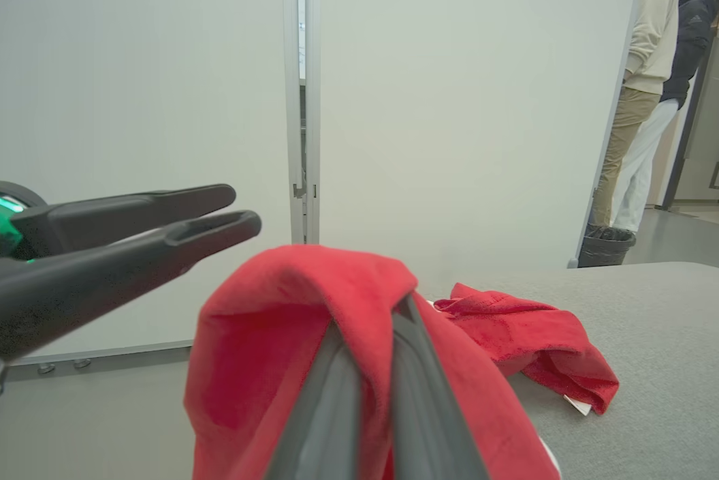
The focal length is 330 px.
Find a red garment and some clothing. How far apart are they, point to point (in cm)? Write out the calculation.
Red garment: at (532, 337), depth: about 33.1 cm
Clothing: at (634, 176), depth: about 218.4 cm
Gap in the image plane: about 173.9 cm
Depth gap = 218.4 - 33.1 = 185.3 cm
Total distance = sqrt(gap in the image plane^2 + depth gap^2) = sqrt(173.9^2 + 185.3^2) = 254.1 cm
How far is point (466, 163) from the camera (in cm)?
99.4
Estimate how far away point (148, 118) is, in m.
0.745
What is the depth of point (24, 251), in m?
0.141
